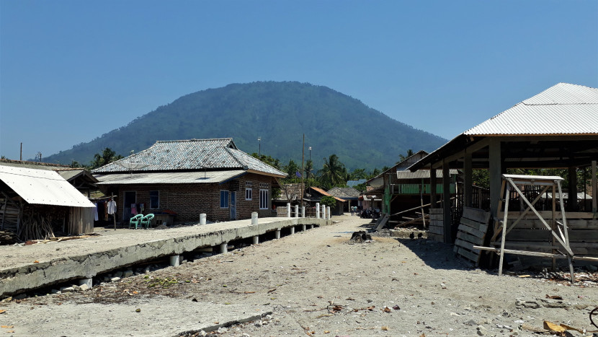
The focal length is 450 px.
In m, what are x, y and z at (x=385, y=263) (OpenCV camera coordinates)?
(2.22, 2.43, 11.52)

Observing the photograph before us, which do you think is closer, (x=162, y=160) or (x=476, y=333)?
(x=476, y=333)

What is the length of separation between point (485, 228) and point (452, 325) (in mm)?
5315

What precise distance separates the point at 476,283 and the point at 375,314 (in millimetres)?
3237

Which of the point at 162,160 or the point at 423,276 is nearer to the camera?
the point at 423,276

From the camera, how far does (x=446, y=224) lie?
1605 cm

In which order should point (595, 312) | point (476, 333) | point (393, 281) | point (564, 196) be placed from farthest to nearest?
1. point (564, 196)
2. point (393, 281)
3. point (595, 312)
4. point (476, 333)

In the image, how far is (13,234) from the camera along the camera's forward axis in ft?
42.7

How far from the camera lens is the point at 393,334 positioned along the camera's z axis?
5.59m

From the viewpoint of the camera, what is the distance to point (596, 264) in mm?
10594

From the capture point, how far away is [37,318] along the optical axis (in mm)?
5820

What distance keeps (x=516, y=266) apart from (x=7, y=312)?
9.82 metres

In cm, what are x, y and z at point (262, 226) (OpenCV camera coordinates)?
(-146, 233, 1800)

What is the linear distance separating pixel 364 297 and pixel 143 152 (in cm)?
2656

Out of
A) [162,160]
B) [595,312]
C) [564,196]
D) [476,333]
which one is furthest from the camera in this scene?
[162,160]

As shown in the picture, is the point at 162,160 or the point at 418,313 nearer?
the point at 418,313

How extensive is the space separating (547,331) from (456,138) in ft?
21.2

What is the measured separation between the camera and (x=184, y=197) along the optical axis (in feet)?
81.0

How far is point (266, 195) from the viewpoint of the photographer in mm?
31156

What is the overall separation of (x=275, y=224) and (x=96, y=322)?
14.1m

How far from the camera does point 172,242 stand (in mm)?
11258

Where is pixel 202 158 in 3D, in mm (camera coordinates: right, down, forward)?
(-6191, -649, 28969)

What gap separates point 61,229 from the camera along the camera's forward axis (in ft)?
50.5
